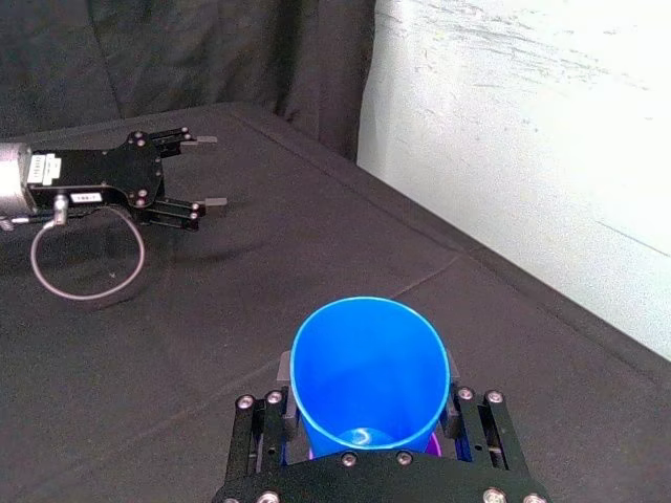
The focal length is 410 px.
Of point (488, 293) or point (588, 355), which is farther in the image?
point (488, 293)

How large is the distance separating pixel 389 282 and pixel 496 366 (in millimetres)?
128

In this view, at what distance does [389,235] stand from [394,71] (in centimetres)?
52.5

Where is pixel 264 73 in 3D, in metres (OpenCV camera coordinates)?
(-0.145, -0.356, 0.794)

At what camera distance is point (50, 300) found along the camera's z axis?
37.4cm

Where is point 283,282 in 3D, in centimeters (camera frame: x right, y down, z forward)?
(-5.6, 2.4, 41.0)

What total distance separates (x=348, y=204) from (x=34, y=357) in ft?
1.173

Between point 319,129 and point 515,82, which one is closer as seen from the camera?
point 515,82

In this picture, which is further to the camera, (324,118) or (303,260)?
(324,118)

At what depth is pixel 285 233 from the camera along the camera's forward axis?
474 millimetres

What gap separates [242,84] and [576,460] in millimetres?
774

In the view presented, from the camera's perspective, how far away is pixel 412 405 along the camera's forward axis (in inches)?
7.23

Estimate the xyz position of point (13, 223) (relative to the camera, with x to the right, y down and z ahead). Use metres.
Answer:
(-0.290, -0.031, 0.363)

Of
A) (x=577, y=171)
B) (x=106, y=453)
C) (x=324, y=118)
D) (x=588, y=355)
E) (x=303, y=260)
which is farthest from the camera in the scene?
(x=324, y=118)

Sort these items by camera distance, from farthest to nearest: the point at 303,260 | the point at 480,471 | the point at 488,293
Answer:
the point at 303,260
the point at 488,293
the point at 480,471

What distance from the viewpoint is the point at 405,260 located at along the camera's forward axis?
0.447 m

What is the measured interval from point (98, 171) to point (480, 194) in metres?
0.646

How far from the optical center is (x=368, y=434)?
0.208 metres

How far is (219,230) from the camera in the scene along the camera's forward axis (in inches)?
18.62

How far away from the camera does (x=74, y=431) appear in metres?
0.281

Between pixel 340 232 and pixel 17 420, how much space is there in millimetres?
331

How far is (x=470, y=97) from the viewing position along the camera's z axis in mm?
728

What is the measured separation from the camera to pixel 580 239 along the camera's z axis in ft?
2.116
